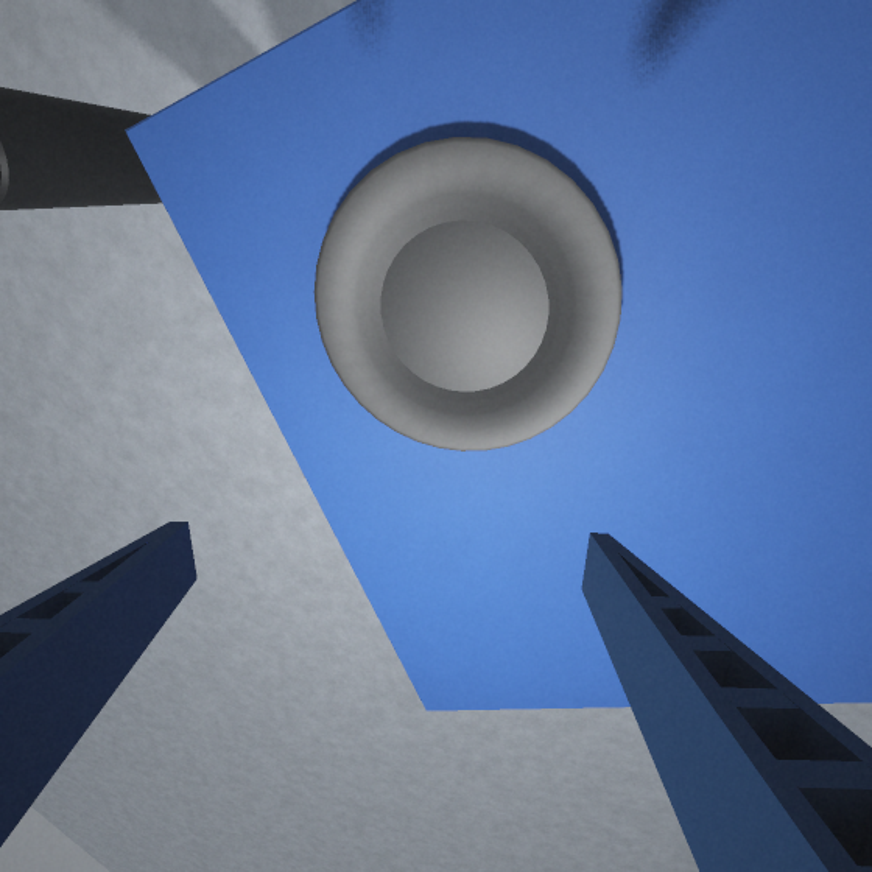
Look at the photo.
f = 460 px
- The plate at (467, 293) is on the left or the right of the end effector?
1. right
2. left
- 1
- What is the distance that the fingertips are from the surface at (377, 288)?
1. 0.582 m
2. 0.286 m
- 2
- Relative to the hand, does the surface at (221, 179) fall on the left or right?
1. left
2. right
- 1
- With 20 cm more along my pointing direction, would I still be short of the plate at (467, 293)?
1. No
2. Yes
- 2
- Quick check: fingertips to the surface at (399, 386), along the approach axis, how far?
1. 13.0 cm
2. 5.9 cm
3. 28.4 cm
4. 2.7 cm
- 3
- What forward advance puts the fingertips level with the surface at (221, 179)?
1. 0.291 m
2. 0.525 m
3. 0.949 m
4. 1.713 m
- 1
